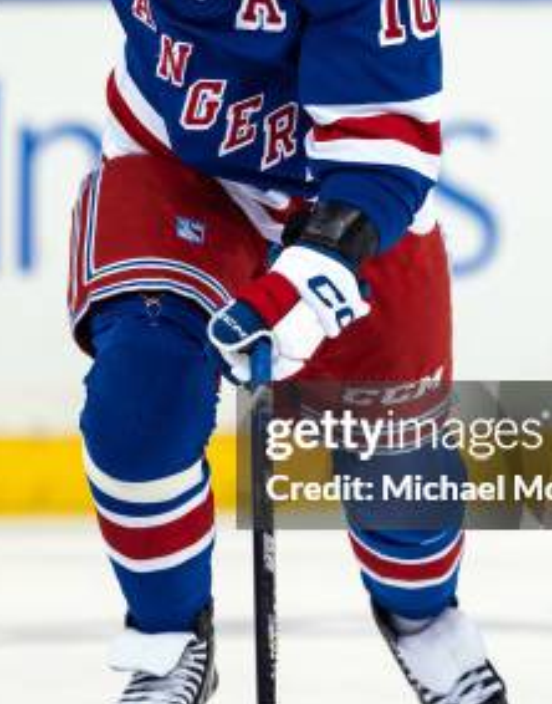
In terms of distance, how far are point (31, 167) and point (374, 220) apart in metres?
8.41

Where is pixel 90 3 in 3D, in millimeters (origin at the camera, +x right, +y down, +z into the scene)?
(-409, -768, 18582)

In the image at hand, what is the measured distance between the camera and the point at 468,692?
11.0 meters

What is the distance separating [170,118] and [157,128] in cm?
14

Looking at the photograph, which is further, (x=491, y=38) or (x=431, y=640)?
(x=491, y=38)

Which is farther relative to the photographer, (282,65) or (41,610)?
(41,610)

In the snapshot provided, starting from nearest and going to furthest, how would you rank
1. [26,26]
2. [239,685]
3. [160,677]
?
[160,677] → [239,685] → [26,26]

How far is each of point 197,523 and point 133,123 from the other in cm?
62

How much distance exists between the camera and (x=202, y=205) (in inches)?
427

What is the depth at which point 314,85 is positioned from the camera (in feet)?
33.2

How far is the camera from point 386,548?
11.0m

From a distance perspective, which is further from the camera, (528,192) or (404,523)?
(528,192)

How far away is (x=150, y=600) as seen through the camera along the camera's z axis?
10601 millimetres

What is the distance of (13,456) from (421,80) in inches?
332

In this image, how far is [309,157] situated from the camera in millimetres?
10412

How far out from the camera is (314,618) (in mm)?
14862

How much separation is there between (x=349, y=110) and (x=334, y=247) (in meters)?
0.29

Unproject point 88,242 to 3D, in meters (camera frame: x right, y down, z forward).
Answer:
(-0.24, -0.14, 10.82)

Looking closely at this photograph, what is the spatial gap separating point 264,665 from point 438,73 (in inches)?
39.0

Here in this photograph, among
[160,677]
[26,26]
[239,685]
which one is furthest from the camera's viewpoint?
[26,26]

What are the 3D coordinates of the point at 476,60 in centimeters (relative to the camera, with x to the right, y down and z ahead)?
(45, -65, 1882)

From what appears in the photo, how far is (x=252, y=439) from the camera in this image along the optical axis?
386 inches

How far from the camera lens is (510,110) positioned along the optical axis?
1888 centimetres
